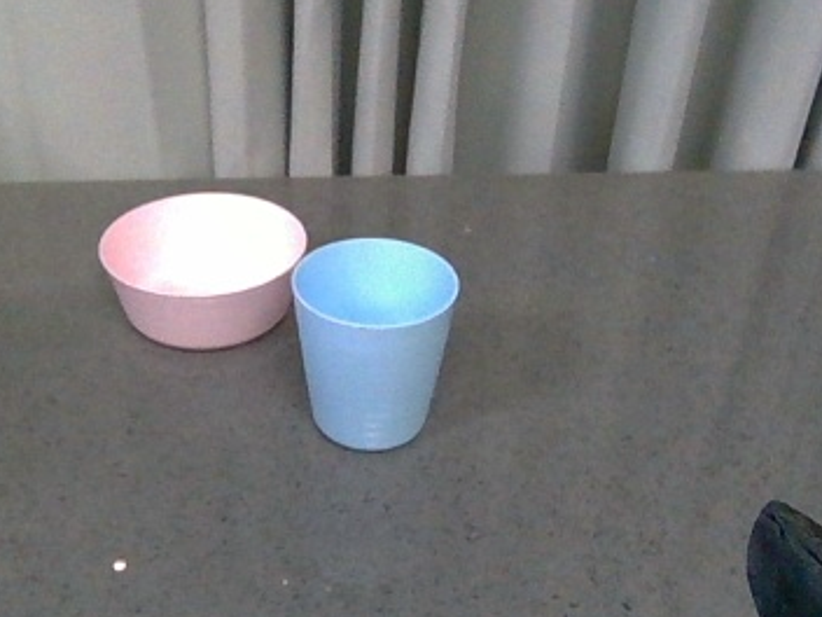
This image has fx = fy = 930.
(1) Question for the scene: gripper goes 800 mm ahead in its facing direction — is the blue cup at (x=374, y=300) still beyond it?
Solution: No.
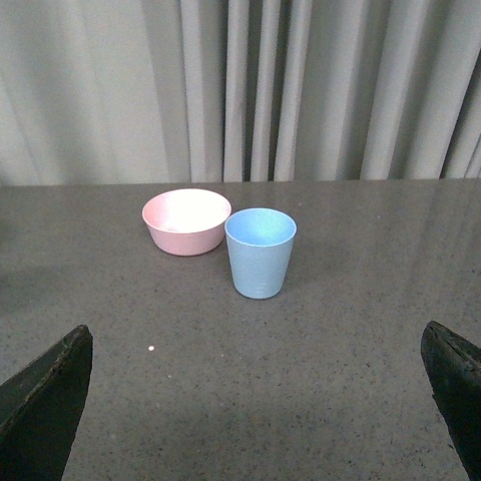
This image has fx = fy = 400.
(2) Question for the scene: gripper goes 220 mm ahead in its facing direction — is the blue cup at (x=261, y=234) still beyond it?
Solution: Yes.
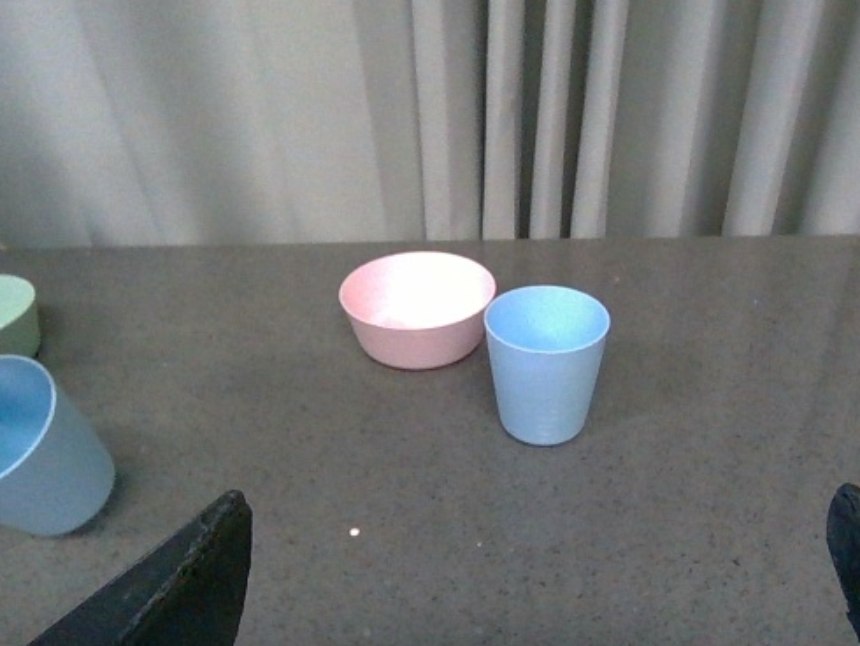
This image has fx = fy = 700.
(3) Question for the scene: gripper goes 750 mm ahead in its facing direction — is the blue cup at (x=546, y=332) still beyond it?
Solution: No.
